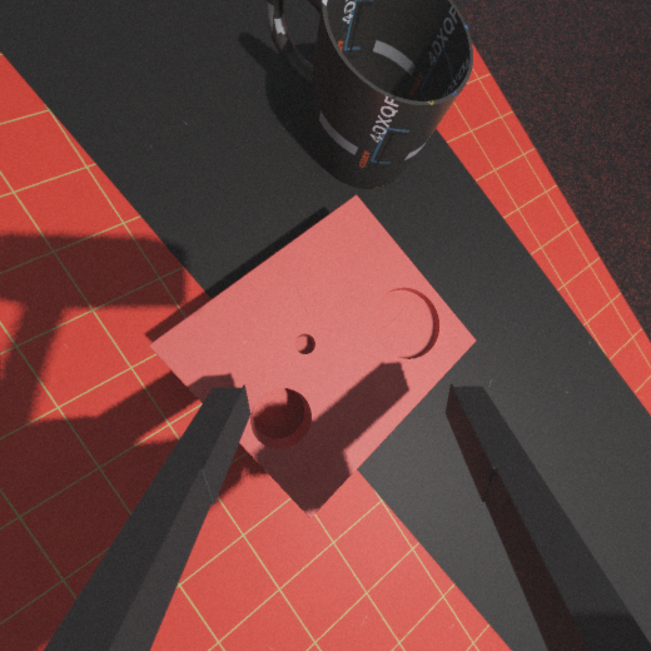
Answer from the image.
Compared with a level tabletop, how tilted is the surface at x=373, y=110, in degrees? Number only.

90

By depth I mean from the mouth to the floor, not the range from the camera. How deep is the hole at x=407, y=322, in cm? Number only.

0.5

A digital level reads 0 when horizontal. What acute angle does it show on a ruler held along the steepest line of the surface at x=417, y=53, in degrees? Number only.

89

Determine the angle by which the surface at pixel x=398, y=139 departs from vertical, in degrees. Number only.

1

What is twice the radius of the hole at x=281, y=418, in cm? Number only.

2.8

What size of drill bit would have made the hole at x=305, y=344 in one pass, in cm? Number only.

1.0

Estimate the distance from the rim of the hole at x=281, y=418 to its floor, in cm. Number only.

2.8

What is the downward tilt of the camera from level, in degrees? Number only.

75

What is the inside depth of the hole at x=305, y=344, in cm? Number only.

0.9

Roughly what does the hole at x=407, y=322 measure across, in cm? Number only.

3.9

